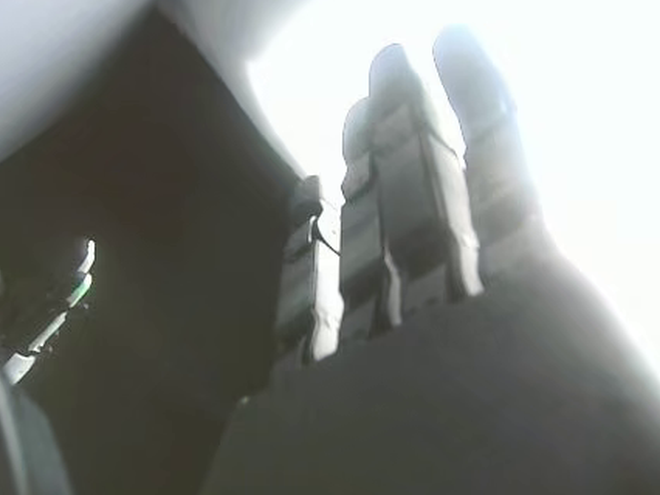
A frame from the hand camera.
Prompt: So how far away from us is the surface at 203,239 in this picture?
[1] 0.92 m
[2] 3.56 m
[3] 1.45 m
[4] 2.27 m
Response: 1

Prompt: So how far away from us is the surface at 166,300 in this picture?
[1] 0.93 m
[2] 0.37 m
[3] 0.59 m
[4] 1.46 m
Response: 1

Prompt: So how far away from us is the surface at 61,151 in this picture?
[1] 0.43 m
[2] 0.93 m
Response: 2

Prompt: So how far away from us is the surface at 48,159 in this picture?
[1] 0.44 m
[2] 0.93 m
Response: 2

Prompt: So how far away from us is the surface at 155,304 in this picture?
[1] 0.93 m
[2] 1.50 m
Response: 1

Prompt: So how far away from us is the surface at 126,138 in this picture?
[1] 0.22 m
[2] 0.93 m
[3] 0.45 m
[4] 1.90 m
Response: 2

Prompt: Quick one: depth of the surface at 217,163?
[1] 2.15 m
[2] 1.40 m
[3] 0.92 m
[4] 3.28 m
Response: 3

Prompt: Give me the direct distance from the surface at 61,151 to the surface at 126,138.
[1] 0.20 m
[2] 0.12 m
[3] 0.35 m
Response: 2

